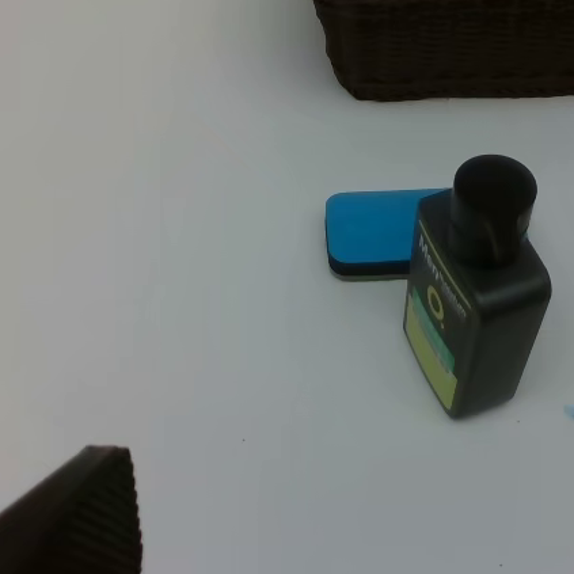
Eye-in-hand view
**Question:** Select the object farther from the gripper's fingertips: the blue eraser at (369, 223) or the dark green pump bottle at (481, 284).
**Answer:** blue eraser

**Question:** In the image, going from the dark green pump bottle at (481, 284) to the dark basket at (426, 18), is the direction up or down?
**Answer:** up

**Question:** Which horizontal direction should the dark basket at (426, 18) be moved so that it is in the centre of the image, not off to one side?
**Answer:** left

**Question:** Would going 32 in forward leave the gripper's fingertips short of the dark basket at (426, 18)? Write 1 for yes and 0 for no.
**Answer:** 0

